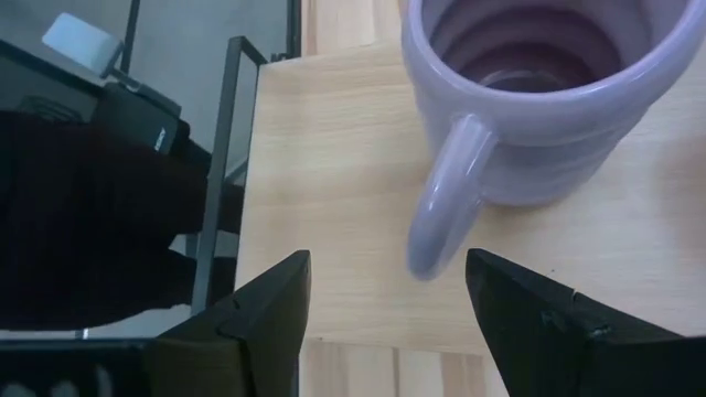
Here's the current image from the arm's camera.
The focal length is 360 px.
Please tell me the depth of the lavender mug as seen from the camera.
approximately 145 mm

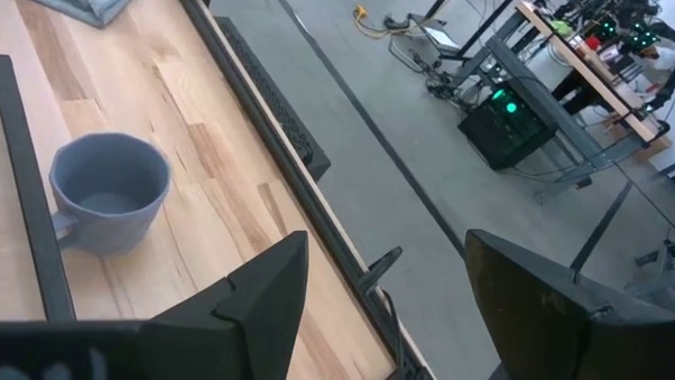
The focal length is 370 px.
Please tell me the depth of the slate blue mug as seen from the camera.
approximately 358 mm

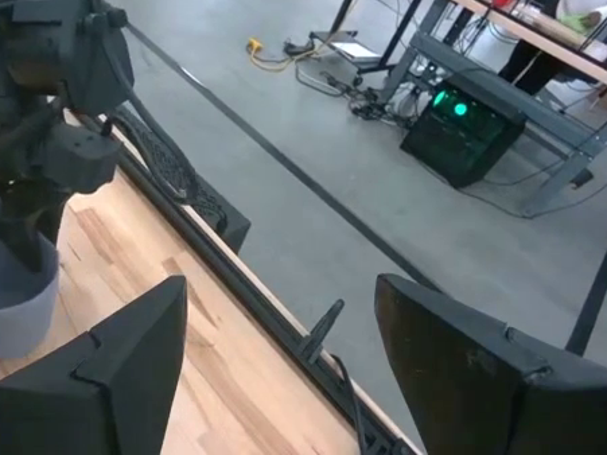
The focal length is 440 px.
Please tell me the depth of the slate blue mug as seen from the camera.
approximately 406 mm

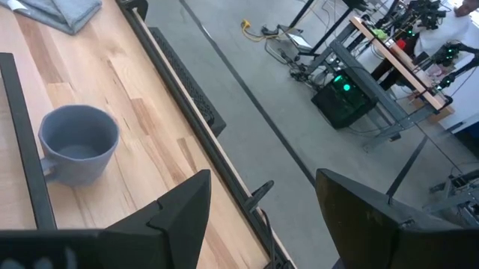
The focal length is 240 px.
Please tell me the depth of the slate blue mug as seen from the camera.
approximately 355 mm

